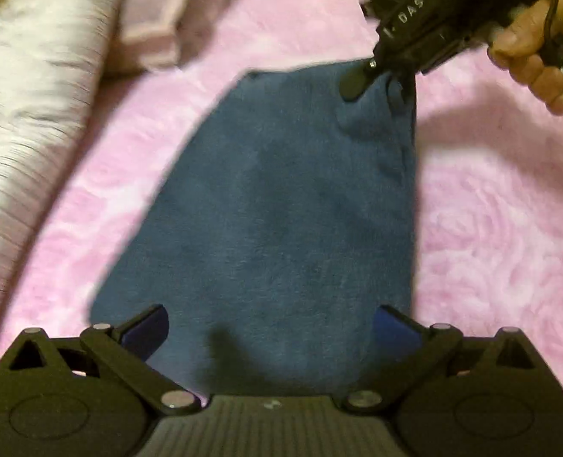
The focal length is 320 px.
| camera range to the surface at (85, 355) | 0.081 m |
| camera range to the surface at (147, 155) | 0.363 m |
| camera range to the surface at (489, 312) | 0.193 m |
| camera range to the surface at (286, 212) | 0.252 m |
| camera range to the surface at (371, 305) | 0.209 m |
